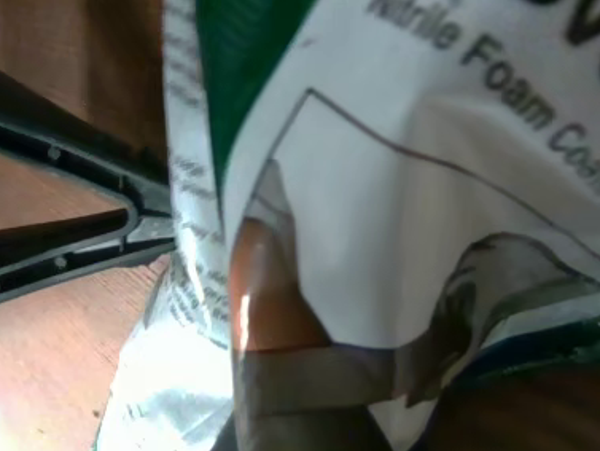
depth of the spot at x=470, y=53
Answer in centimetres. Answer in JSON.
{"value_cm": 5}
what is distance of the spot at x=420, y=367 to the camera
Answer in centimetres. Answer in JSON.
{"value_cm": 6}
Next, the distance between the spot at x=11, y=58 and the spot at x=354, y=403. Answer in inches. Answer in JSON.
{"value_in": 8}
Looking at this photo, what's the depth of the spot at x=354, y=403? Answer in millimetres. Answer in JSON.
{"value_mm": 62}
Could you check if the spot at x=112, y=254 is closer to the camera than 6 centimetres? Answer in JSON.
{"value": false}
